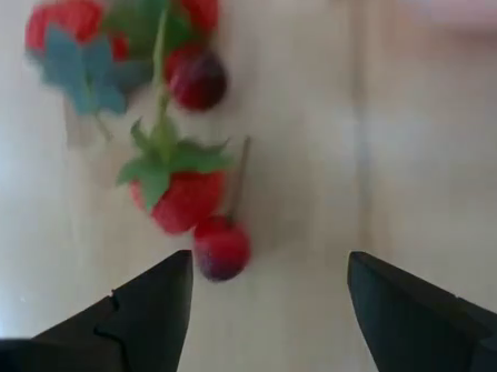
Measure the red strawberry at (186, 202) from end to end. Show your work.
Physical size ≈ 2.5 cm
Edge pixels: (170, 233), (203, 174)
Size in pixels = √((203 - 170)² + (233 - 174)²) = 68 px
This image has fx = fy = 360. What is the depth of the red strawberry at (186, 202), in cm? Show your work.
Depth = focal length · physical size / size in pixels = 360 · 2.5 / 68 = 13.2 cm
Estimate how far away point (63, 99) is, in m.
0.157
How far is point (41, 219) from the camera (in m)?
0.162
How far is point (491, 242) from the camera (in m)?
0.135
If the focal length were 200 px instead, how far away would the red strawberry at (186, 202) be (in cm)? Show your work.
Depth = focal length · physical size / size in pixels = 200 · 2.5 / 68 = 7.4 cm
